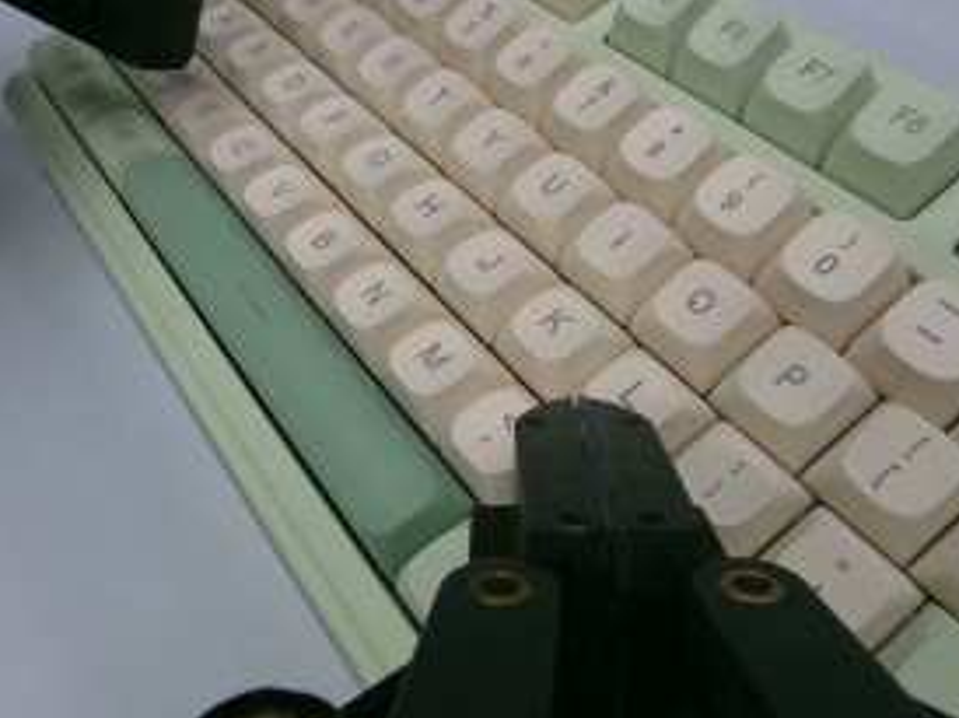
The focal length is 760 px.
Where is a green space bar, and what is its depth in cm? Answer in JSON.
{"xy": [400, 499], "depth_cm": 11.8}
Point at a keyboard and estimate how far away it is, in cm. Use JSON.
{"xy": [456, 208], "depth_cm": 14.4}
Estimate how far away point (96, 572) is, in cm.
15.3
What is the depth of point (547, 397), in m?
0.124
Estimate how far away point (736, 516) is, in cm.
10.4
